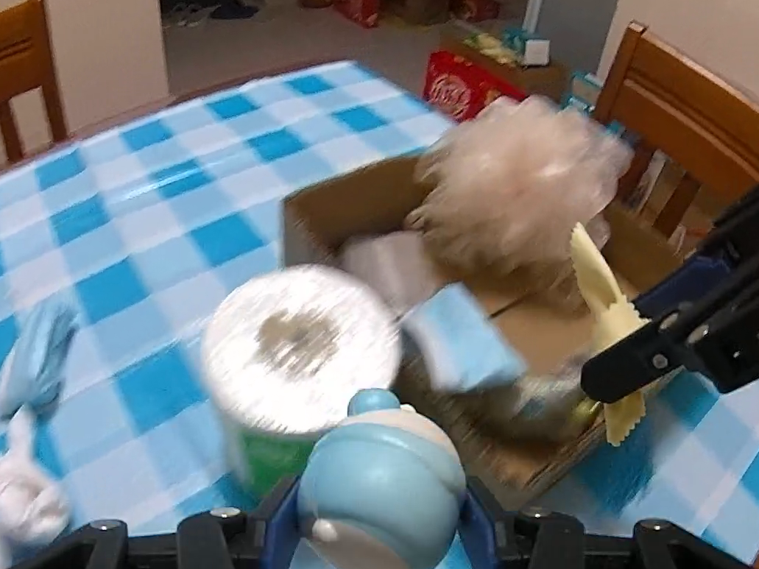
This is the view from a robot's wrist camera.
1. Which of the pale blue round soft toy or the blue pack sits with a smaller gap to the image's upper border?
the blue pack
2. Does the pale blue round soft toy fail to be nearer the camera than the blue pack?
no
3. Were the photo printed and hung upside down on a wall, which of the pale blue round soft toy or the blue pack would be seen nearer the floor?
the blue pack
